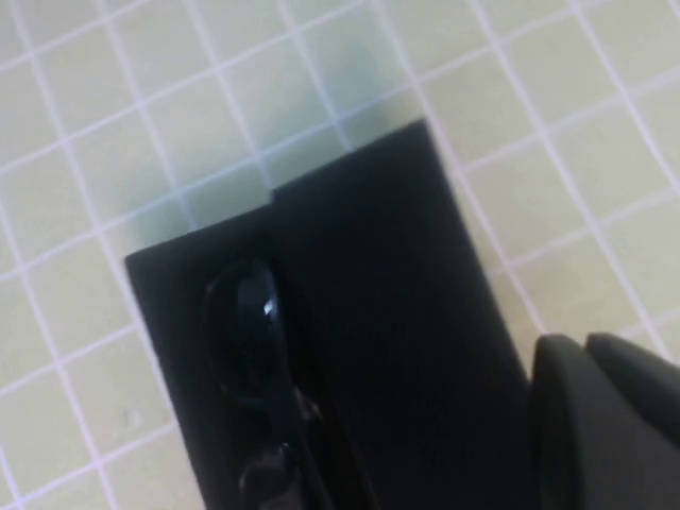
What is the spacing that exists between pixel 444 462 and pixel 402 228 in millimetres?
86

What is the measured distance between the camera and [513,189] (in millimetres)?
296

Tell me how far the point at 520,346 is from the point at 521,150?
3.55 inches

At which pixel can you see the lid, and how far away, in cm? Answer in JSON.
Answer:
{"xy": [393, 320], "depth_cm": 23.8}

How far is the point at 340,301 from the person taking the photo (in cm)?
24.3

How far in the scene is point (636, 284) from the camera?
285 millimetres

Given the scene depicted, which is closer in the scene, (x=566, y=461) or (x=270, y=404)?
(x=566, y=461)

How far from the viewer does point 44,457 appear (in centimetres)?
30.2

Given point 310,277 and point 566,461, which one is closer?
point 566,461

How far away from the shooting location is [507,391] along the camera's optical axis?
9.10 inches

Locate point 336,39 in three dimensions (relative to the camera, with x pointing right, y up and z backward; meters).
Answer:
(-0.001, 0.112, -0.316)

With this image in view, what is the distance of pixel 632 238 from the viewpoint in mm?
288

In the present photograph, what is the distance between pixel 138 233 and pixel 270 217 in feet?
0.30

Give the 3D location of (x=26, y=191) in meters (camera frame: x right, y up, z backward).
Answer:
(-0.154, 0.038, -0.321)

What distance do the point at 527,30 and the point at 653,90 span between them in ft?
0.21

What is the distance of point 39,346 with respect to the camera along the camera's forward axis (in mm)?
310

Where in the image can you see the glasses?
[260, 394]

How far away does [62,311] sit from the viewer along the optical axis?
311mm

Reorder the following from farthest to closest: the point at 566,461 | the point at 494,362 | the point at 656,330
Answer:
the point at 656,330, the point at 494,362, the point at 566,461
